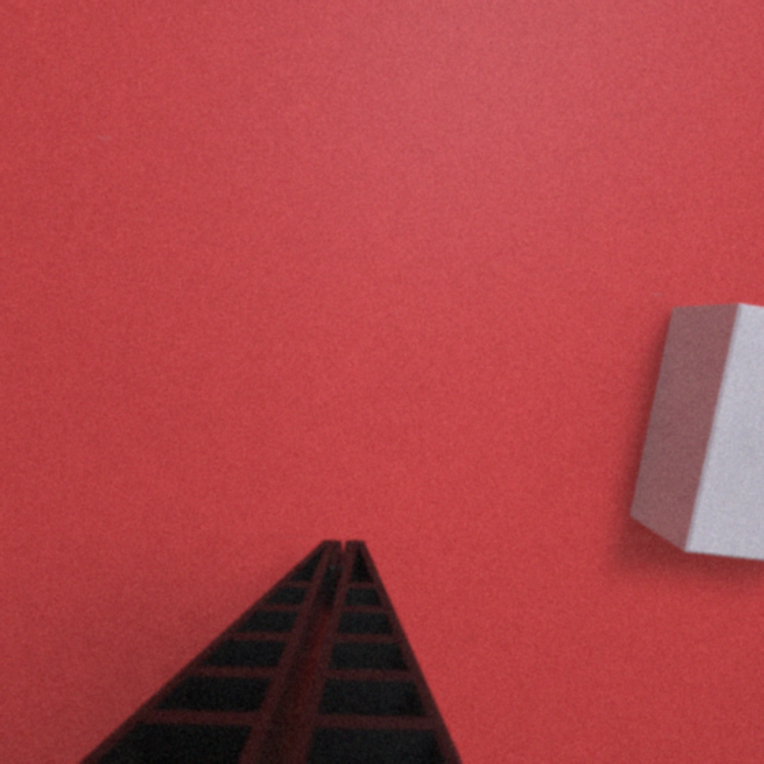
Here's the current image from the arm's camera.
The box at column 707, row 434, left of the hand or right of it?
right

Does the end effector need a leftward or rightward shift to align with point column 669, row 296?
right

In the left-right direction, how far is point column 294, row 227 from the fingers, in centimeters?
2.1 cm left

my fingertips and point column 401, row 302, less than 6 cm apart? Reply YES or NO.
NO

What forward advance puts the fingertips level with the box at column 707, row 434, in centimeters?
~2.3 cm

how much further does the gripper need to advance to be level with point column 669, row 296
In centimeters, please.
~5.6 cm

